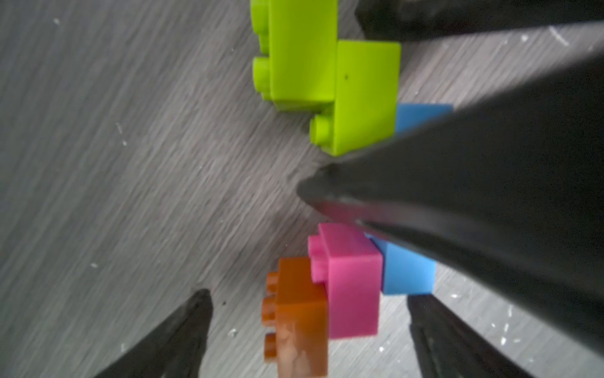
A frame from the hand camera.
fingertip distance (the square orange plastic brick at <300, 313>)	2.6 cm.
